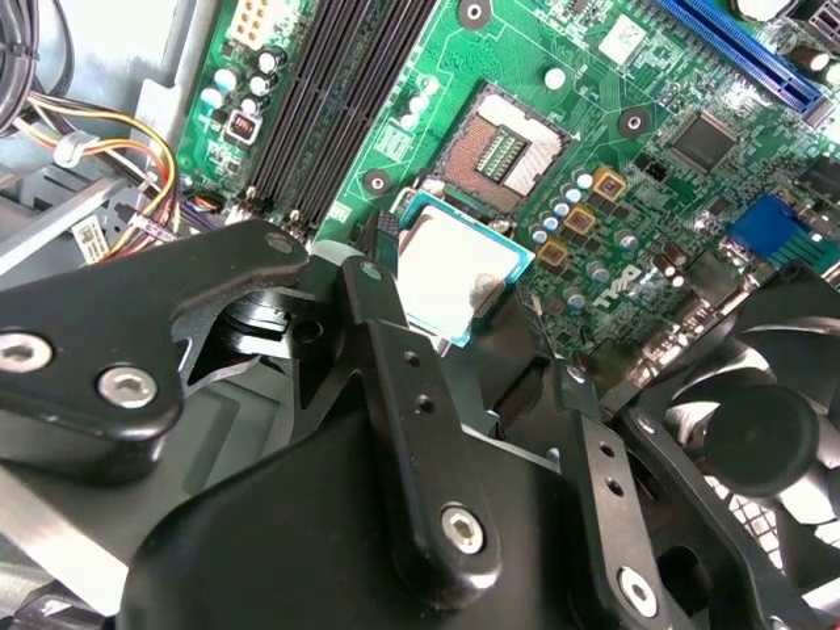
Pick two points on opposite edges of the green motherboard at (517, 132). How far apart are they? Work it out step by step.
Real span ≈ 15.6 cm
Endpoints: (395, 75), (726, 231)
Span in the image = √((726 - 395)² + (231 - 75)²) = 366 px
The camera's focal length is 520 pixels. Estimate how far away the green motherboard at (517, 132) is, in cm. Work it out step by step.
Distance = focal length · real span / span in the image = 520 · 15.6 / 366 = 22.2 cm
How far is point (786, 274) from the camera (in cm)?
17.6
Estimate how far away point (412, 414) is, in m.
0.077
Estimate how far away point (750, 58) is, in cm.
18.2
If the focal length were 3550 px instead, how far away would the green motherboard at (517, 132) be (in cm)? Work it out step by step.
Distance = focal length · real span / span in the image = 3550 · 15.6 / 366 = 151.3 cm
